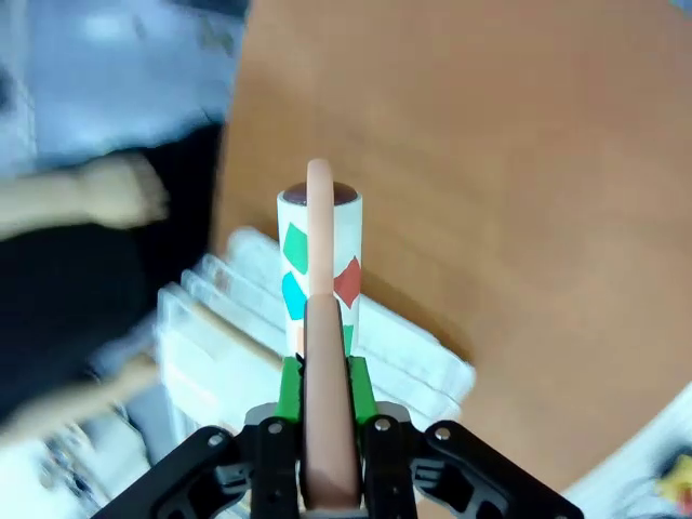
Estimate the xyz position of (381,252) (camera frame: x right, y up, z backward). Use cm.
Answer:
(3.6, 1.5, -41.0)

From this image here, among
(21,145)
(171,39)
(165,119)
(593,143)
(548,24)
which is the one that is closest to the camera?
(548,24)

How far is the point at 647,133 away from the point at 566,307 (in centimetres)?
18.4

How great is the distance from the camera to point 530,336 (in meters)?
0.376

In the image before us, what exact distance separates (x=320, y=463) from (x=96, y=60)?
2.200m

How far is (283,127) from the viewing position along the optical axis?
0.386 metres

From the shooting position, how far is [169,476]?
0.269ft

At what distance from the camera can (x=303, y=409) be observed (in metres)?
0.117

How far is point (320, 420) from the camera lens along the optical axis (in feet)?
0.355

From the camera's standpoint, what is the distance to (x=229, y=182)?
0.459 meters

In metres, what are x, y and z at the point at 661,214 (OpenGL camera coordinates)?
(0.275, 0.045, -0.261)

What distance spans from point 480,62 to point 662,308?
28.9 centimetres

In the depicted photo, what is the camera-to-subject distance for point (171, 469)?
8.4 centimetres

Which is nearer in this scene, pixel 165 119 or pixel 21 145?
pixel 165 119

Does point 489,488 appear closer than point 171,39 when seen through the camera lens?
Yes

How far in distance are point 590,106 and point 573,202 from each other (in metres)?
0.086

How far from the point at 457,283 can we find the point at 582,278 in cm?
12.6

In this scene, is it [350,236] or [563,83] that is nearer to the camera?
[350,236]

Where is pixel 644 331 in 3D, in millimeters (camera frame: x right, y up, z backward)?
(302, -66, -311)

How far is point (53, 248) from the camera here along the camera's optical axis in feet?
1.538

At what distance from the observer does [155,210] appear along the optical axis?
2.031 feet

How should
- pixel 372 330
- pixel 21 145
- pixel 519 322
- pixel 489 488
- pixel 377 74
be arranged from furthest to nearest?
pixel 21 145
pixel 372 330
pixel 519 322
pixel 377 74
pixel 489 488

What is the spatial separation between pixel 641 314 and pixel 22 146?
10.449ft
